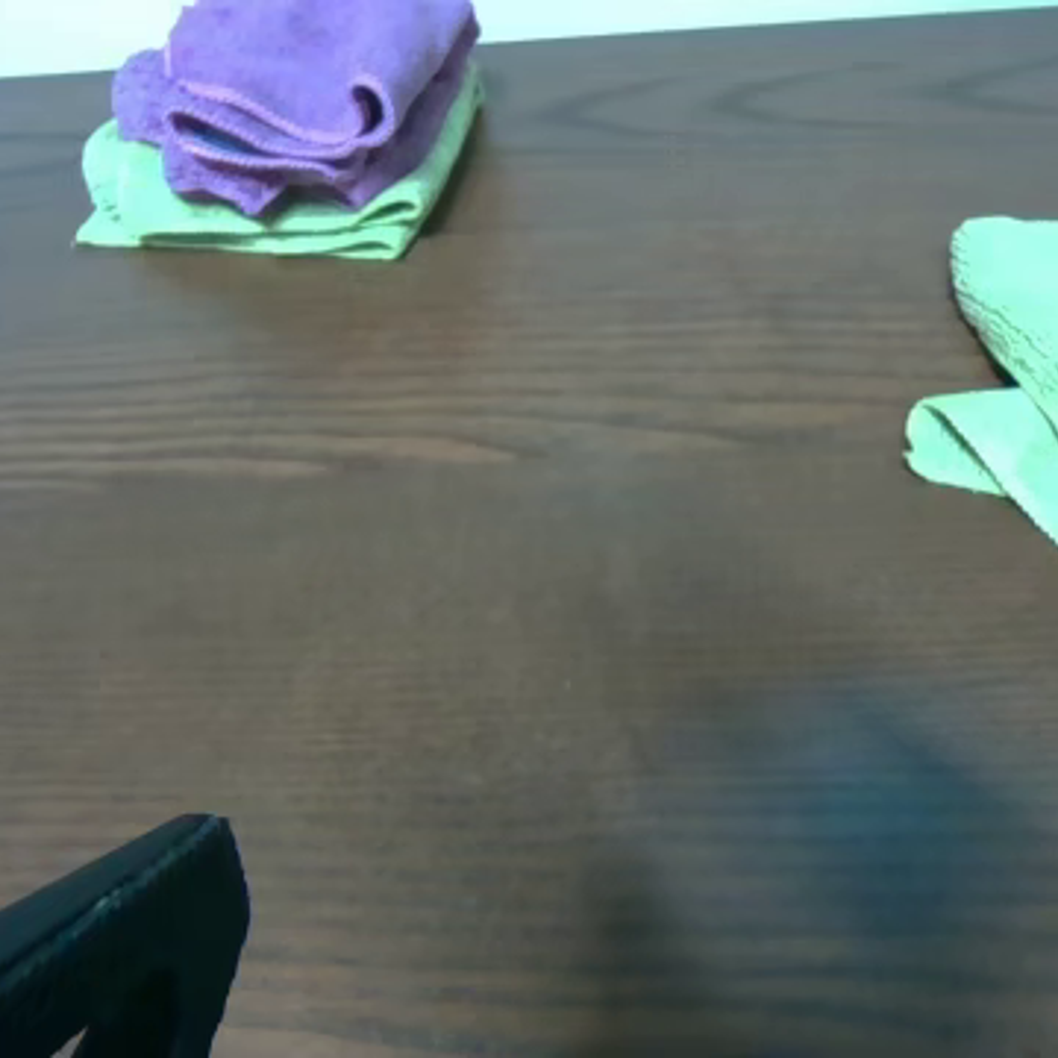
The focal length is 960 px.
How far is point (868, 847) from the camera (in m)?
0.225
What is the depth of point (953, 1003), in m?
0.202
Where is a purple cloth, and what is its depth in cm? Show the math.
Pixel: (301, 74)
Edges: (174, 80), (430, 80)
Size in pixels = 430 − 174 = 256 px
Actual size ≈ 9.5 cm
Distance from the camera = focal length × actual size ÷ size in pixels = 960 × 9.5 ÷ 256 = 35.6 cm
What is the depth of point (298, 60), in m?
0.365
